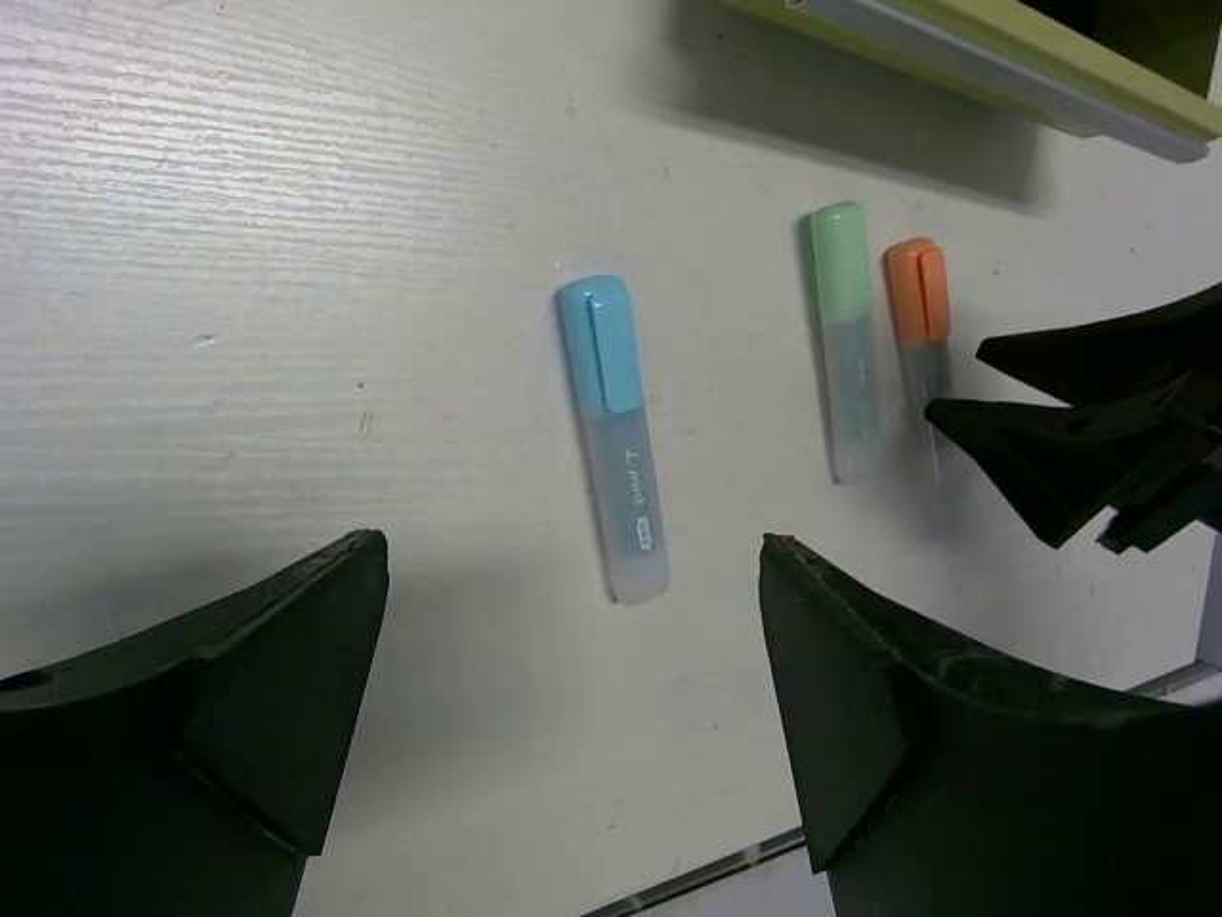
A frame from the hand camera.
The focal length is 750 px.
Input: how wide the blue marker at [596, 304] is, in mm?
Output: 22 millimeters
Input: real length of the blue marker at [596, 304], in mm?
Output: 118 millimeters
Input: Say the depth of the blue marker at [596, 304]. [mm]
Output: 244 millimeters
